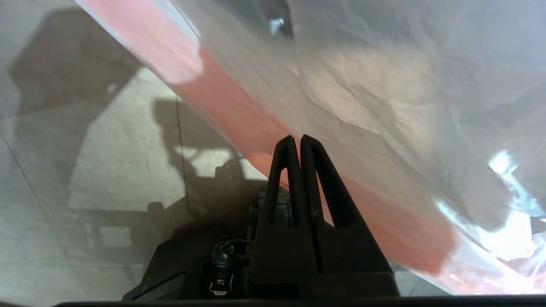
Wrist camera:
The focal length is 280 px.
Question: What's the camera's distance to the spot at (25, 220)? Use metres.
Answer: Along the camera's viewing axis, the spot at (25, 220) is 0.602 metres out.

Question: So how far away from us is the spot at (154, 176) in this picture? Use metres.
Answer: In camera coordinates, the spot at (154, 176) has a depth of 0.540 metres.

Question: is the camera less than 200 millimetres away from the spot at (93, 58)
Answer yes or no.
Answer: no

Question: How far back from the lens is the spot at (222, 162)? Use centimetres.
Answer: The camera is separated from the spot at (222, 162) by 52.3 centimetres.

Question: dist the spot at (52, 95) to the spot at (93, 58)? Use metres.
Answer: Measured point to point, the spot at (52, 95) and the spot at (93, 58) are 0.105 metres apart.

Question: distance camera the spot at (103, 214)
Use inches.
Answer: The spot at (103, 214) lies at roughly 23.4 inches from the camera.

